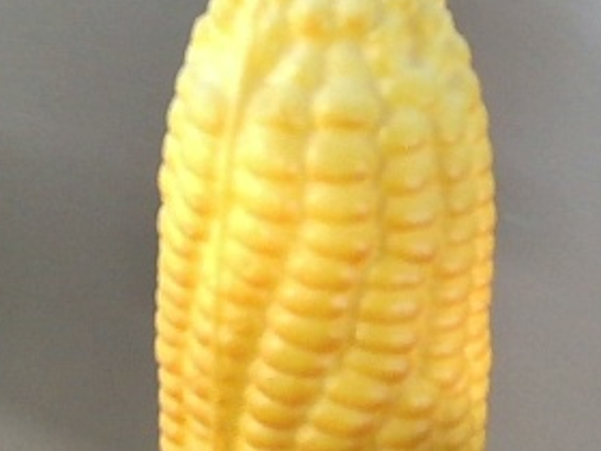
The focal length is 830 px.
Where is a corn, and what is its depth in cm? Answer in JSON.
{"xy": [327, 217], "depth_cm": 9.5}
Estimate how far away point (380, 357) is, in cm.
10.1
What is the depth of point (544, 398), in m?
0.337
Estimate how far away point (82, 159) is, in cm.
35.5
